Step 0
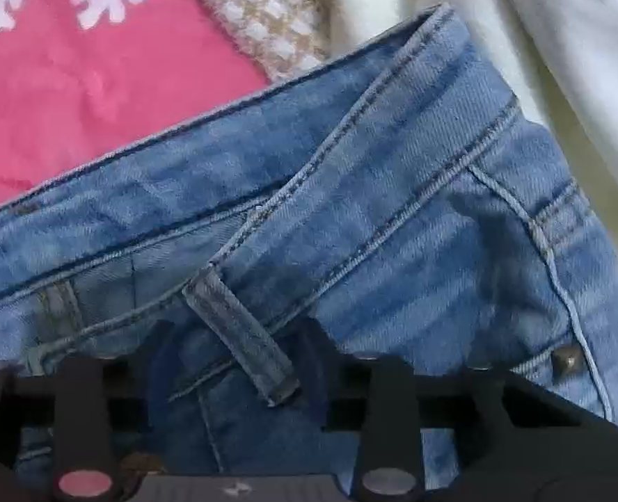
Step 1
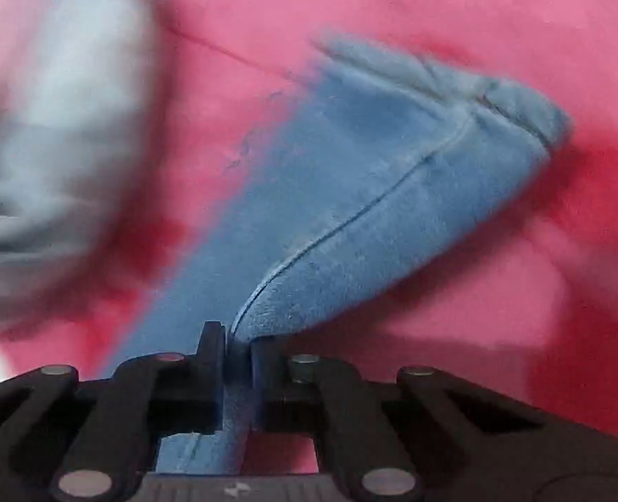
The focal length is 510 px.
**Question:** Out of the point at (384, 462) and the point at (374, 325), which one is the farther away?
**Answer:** the point at (374, 325)

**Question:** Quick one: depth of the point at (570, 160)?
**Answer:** around 163 mm

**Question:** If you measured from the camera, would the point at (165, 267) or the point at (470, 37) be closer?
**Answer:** the point at (470, 37)

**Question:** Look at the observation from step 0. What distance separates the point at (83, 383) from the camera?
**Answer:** around 80 mm

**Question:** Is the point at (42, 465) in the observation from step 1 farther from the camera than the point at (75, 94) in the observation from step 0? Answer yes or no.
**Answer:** no

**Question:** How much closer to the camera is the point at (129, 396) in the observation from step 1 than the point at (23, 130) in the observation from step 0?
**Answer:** 96 mm

